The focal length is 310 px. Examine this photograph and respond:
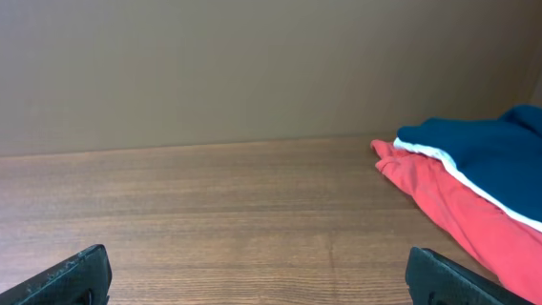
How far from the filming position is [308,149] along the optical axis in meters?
0.58

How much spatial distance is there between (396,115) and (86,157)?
0.62 m

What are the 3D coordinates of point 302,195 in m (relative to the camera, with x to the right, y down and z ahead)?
(0.045, 0.062, 0.449)

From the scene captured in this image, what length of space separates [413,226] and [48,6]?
2.150 feet

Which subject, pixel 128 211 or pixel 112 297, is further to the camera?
pixel 128 211

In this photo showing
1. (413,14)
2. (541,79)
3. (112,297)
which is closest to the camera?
(112,297)

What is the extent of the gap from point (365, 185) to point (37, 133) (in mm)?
644

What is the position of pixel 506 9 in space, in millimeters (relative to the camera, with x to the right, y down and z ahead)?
(393, -240, 516)

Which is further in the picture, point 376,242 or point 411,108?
point 411,108

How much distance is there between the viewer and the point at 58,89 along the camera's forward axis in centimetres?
57.5

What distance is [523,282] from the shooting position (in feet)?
0.94

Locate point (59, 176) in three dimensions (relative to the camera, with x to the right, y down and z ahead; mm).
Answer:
(-381, 44, 548)

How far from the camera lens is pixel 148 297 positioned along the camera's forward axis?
1.013 feet

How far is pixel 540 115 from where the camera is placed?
1.535 feet

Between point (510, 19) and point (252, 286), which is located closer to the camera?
point (252, 286)

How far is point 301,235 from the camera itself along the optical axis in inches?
14.80

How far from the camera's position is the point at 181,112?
600 millimetres

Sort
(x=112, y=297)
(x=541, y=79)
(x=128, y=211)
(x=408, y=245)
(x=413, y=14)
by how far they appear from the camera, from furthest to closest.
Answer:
(x=541, y=79)
(x=413, y=14)
(x=128, y=211)
(x=408, y=245)
(x=112, y=297)

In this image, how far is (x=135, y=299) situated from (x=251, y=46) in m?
0.42

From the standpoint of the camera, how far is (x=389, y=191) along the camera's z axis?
446 millimetres

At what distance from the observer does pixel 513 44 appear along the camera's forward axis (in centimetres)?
54.3

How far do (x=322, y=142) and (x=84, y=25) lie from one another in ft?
1.55

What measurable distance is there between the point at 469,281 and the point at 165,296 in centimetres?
30.4
